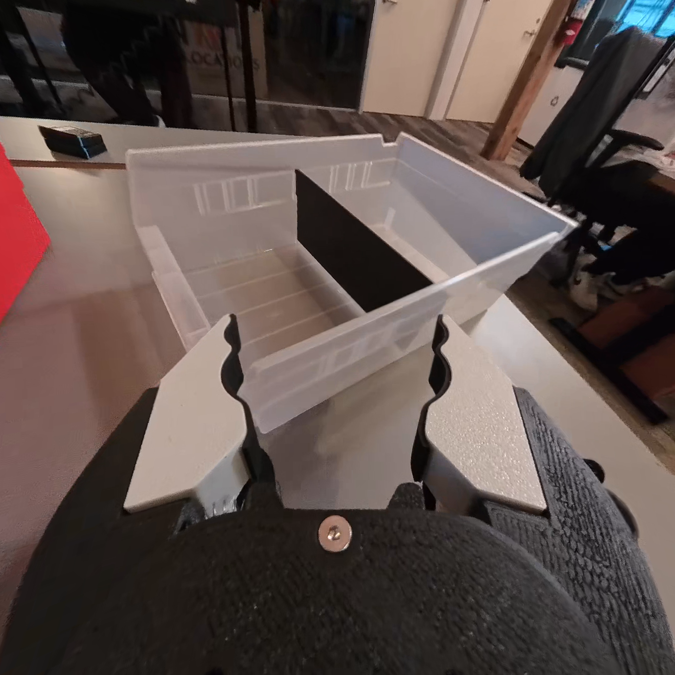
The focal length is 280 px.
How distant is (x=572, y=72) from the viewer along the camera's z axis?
297.7 cm

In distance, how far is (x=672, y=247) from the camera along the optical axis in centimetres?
121.5

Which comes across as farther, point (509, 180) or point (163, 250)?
point (509, 180)

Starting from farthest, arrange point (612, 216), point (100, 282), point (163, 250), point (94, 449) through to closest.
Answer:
point (612, 216), point (100, 282), point (163, 250), point (94, 449)

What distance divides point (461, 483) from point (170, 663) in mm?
57

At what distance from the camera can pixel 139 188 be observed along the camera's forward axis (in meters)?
0.22

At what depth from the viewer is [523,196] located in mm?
250

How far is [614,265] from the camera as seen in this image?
4.787 feet

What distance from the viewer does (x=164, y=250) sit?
0.685 feet

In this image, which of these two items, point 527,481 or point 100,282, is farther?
point 100,282

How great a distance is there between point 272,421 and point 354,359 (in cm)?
6.6

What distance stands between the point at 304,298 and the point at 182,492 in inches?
8.92

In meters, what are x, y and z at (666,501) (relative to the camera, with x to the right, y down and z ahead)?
(0.231, 0.115, 0.199)

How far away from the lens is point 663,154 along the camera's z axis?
48.78 inches

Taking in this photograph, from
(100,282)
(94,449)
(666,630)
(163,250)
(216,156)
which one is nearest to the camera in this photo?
(666,630)

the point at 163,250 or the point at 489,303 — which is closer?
the point at 163,250

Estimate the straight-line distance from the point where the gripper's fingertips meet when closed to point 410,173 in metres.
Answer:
0.26

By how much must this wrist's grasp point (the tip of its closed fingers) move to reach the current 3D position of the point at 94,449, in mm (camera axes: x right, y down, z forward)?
(-147, 81, 19)

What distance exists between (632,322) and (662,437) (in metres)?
0.46

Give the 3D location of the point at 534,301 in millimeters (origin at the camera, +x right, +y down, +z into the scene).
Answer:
(1069, -197, 1536)

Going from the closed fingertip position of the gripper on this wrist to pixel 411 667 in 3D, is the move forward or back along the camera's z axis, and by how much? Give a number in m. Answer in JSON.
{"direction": "back", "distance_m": 0.116}

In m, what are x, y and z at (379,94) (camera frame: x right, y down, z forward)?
(0.504, -2.895, 3.372)

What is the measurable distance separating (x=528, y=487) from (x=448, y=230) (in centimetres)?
30.8

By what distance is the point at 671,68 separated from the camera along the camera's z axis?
1010 millimetres

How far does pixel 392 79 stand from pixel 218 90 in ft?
6.42

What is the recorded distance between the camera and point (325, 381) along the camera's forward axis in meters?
0.18

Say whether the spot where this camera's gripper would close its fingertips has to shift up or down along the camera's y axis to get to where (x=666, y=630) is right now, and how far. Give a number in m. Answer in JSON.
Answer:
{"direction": "down", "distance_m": 0.057}
